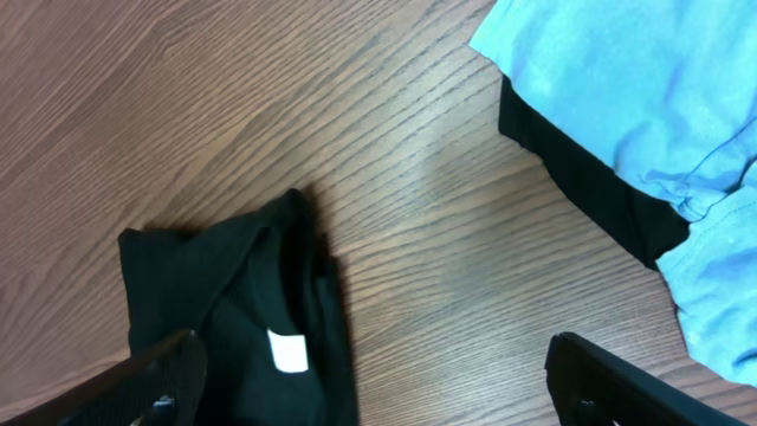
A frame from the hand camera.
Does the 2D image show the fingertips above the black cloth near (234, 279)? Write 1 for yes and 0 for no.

0

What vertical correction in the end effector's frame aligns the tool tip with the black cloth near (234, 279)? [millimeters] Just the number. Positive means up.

-103

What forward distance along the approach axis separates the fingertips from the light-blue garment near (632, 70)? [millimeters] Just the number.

143

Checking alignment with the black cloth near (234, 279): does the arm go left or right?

left

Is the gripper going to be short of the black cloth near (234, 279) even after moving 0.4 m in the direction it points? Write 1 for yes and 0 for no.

0

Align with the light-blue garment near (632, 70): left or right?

right

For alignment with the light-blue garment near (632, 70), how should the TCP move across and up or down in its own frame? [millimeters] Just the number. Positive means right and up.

(135, 56)

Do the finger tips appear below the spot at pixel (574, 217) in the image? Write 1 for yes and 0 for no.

1

